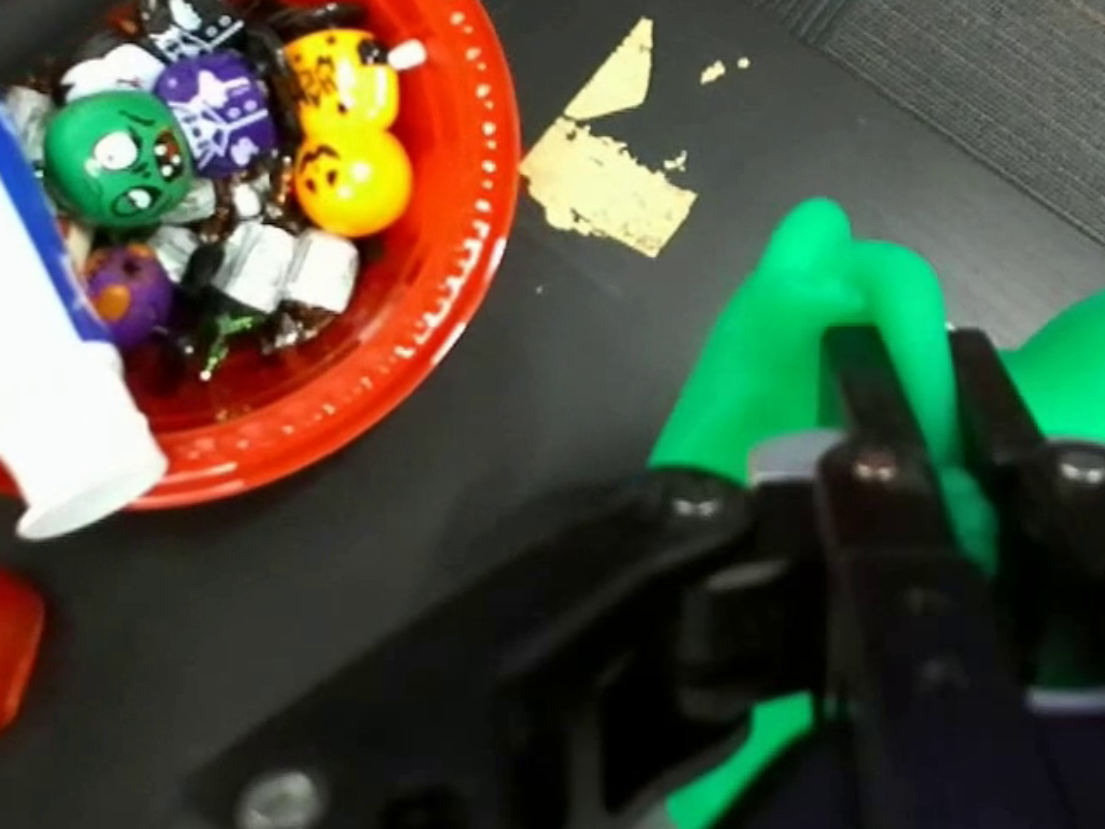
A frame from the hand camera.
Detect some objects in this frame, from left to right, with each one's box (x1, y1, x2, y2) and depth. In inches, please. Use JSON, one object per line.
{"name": "wrapped candy", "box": [0, 86, 55, 169], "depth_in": 12.8}
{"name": "green zombie toy", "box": [43, 92, 195, 228], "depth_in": 11.7}
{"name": "wrapped candy", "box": [59, 41, 166, 104], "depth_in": 12.5}
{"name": "wrapped candy", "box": [86, 244, 174, 349], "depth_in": 12.1}
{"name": "wrapped candy", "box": [147, 226, 202, 287], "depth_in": 12.8}
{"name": "wrapped candy", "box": [154, 52, 278, 178], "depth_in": 12.3}
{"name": "wrapped candy", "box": [212, 221, 299, 313], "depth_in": 12.7}
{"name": "wrapped candy", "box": [259, 306, 335, 358], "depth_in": 12.7}
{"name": "wrapped candy", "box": [280, 31, 401, 136], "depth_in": 12.9}
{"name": "wrapped candy", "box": [281, 230, 359, 314], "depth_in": 13.0}
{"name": "wrapped candy", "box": [288, 126, 413, 238], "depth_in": 12.9}

